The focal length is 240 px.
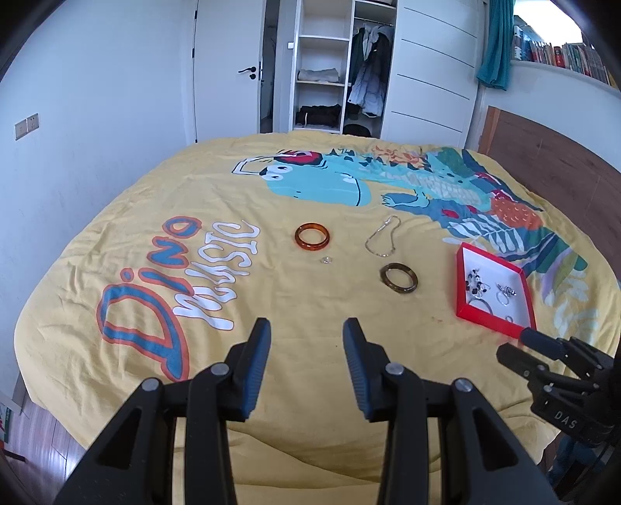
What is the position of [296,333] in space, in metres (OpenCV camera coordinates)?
(-0.016, 0.102, 0.334)

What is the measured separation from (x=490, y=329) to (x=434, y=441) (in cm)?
24.8

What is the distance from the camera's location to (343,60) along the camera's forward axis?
142.7cm

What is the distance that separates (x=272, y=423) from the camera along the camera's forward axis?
0.232 m

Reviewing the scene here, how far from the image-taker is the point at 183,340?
0.296 metres

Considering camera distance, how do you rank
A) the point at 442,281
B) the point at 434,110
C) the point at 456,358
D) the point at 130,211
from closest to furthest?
the point at 456,358
the point at 442,281
the point at 130,211
the point at 434,110

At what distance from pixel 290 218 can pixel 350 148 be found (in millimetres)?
682

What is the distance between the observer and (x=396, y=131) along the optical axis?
4.788ft

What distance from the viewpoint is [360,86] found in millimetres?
1326

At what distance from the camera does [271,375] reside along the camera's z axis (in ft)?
0.916

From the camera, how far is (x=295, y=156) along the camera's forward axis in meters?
0.895

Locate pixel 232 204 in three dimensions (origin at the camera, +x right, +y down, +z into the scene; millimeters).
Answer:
(-193, -147, 581)

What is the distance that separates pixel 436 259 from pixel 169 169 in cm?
100.5

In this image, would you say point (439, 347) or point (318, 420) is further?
point (439, 347)

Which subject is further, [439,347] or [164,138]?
[164,138]

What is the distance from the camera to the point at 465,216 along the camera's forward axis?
2.112 ft

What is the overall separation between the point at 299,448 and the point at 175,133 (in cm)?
251.8

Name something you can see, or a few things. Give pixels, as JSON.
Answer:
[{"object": "amber bangle", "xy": [313, 236]}]
